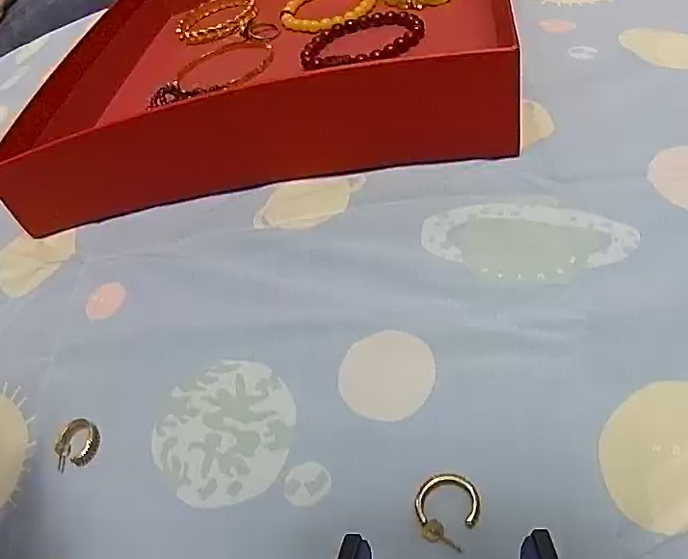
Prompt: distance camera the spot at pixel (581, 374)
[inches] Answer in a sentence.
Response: Relative to the camera, the spot at pixel (581, 374) sits at a depth of 6.3in.

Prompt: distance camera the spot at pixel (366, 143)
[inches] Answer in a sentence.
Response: Relative to the camera, the spot at pixel (366, 143) sits at a depth of 9.0in.

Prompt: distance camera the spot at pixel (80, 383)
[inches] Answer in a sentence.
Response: Relative to the camera, the spot at pixel (80, 383) sits at a depth of 8.4in.

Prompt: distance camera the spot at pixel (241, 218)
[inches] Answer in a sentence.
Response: Relative to the camera, the spot at pixel (241, 218) sits at a depth of 9.5in.

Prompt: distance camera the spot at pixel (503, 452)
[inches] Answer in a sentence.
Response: Relative to the camera, the spot at pixel (503, 452) sits at a depth of 6.0in.

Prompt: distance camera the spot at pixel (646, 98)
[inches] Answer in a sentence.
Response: Relative to the camera, the spot at pixel (646, 98) sits at a depth of 9.2in.

